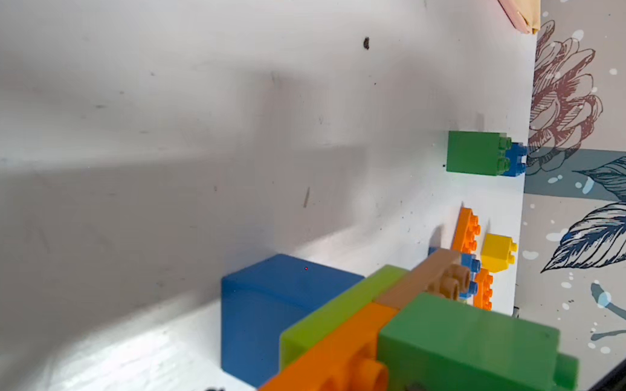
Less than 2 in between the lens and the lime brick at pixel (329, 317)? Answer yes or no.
No
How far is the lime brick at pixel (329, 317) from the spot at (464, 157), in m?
0.253 m
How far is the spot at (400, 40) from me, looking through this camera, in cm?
23.3 cm
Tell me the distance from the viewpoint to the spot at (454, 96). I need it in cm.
33.2 cm
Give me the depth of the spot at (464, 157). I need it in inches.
12.9 in
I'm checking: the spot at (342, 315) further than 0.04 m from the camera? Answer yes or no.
Yes
